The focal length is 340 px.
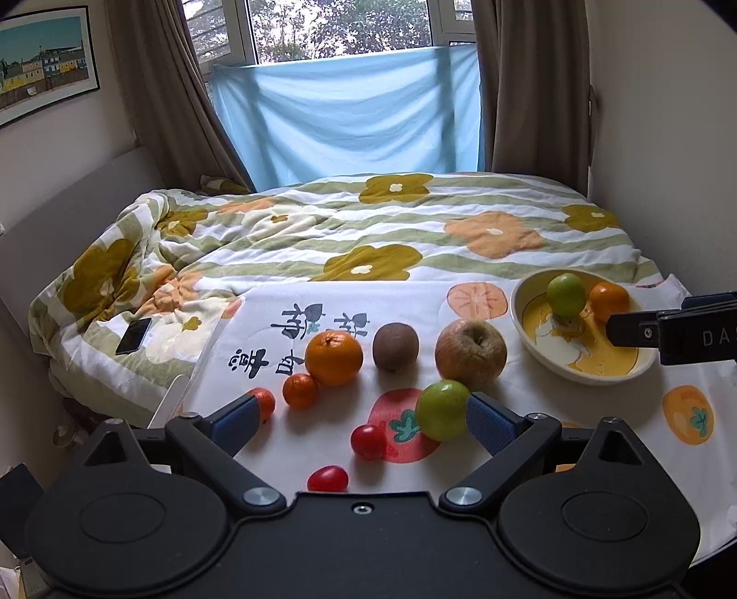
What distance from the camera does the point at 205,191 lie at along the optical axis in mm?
1575

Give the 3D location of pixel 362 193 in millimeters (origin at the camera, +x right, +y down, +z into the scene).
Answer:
(0, -475, 1234)

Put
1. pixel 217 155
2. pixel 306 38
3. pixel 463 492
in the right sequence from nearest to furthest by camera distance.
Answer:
pixel 463 492 < pixel 306 38 < pixel 217 155

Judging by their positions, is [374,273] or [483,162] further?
[483,162]

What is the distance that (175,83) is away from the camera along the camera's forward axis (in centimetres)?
116.5

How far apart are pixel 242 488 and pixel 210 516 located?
0.039 feet

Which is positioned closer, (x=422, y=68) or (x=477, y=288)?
(x=477, y=288)

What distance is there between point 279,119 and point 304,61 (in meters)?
0.320

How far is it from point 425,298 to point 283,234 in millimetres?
740

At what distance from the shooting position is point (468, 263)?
804 millimetres

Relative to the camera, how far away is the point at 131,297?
0.844 m

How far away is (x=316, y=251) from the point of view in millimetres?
969

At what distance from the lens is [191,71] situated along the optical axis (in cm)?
114.3

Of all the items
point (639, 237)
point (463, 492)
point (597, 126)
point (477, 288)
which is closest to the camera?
point (463, 492)

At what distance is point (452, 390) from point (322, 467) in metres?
0.127

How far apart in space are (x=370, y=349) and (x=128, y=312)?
0.815 metres

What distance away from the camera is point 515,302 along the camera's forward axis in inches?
14.80

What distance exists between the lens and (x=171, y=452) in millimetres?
84

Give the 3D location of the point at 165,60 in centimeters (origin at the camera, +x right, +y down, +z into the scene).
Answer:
(-93.2, -122.7, 106.8)

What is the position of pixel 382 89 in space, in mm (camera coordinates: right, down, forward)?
(89, -1059, 1323)

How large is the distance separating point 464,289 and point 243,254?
2.534ft

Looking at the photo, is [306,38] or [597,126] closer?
[597,126]

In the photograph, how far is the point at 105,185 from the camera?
1.067 metres
